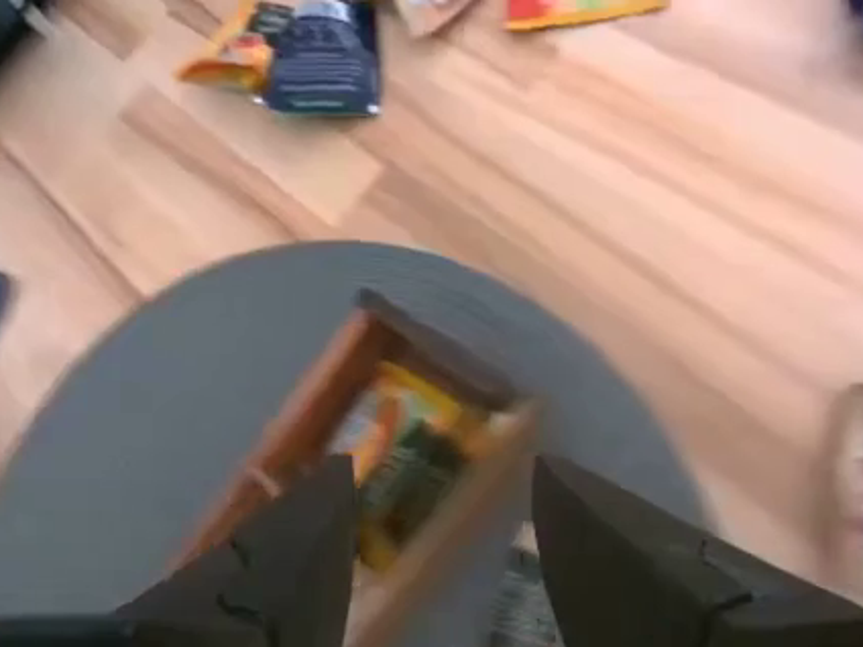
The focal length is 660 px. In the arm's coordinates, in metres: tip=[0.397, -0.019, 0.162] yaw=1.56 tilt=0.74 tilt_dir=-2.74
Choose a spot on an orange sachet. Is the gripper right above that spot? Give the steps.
Orange sachet: at (397, 452)
Where the gripper would land: (558, 539)
Offset right in the picture: about -0.048 m
Offset up in the picture: about 0.027 m
Picture right, in the arm's axes = (cos(yaw), sin(yaw)) = (cos(1.56), sin(1.56)) = (0.011, 1.000)
Picture up, in the arm's axes = (-sin(yaw), cos(yaw)) = (-1.000, 0.011)
Move = offset right * picture right + offset up * picture up = -0.048 * (0.011, 1.000) + 0.027 * (-1.000, 0.011) = (-0.028, -0.048) m
Target = tip + move = (0.397, -0.019) + (-0.028, -0.048) = (0.369, -0.067) m
Distance to move = sqrt((-0.028)^2 + (-0.048)^2) = 0.056 m
Lined up (within 0.02 m)? 0.056 >= 0.02, so no
